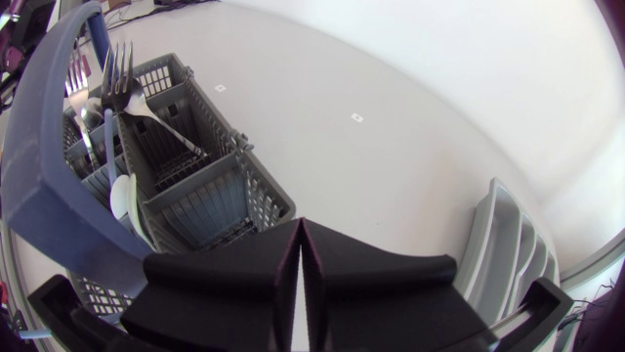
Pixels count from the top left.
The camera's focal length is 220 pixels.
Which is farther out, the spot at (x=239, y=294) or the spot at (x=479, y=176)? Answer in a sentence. The farther one is the spot at (x=479, y=176).
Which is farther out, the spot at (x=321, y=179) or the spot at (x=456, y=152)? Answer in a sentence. The farther one is the spot at (x=456, y=152).
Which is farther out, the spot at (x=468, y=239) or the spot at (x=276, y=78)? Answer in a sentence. The farther one is the spot at (x=276, y=78).
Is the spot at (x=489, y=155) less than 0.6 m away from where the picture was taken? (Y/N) Y
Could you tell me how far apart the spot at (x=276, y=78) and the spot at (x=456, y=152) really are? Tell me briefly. approx 0.371 m
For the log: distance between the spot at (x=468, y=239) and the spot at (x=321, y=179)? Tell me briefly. Around 0.244 m, point to point.
